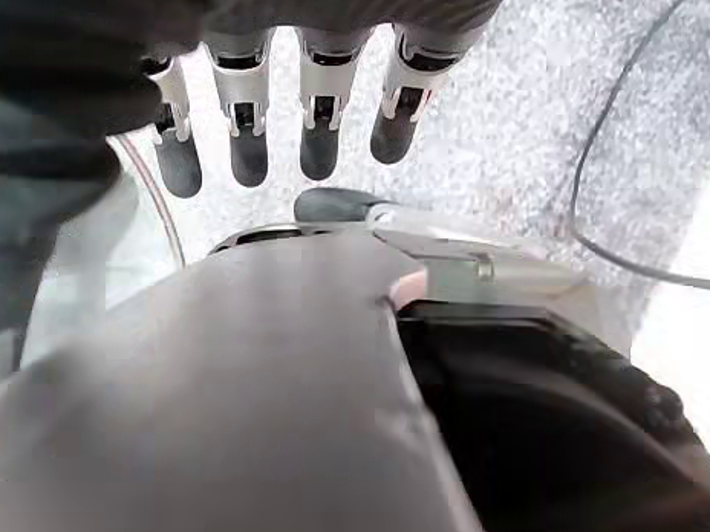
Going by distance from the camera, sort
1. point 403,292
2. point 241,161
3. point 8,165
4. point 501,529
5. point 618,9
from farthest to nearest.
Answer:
point 618,9 > point 241,161 > point 403,292 > point 501,529 > point 8,165

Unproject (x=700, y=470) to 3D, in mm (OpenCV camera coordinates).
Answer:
(50, 30, 80)

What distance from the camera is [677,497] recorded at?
0.074 m

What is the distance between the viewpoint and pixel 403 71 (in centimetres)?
14.2

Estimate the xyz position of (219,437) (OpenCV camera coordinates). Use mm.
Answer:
(-15, 19, 52)

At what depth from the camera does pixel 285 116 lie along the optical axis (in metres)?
0.661

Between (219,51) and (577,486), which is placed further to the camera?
(219,51)

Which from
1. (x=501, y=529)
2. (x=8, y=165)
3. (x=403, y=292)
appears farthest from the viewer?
(x=403, y=292)

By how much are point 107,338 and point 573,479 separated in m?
0.071

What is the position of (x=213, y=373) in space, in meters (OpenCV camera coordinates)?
(-0.019, 0.014, 0.061)

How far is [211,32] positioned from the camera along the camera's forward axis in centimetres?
8.8

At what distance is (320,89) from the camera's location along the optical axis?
0.158 metres

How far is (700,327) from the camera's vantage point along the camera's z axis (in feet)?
1.938

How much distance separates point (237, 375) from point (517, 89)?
621 millimetres

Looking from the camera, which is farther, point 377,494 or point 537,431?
point 537,431

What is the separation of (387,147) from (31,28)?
0.518 ft

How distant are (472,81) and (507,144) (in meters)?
0.086

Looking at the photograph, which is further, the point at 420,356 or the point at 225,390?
the point at 420,356

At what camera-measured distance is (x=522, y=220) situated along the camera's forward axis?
2.025 ft

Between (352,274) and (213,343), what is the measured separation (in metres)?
0.037

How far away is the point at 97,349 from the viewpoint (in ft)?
0.208

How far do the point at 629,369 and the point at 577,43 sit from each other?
58.8 centimetres

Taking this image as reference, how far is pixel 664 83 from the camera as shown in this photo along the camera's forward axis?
57.6 cm
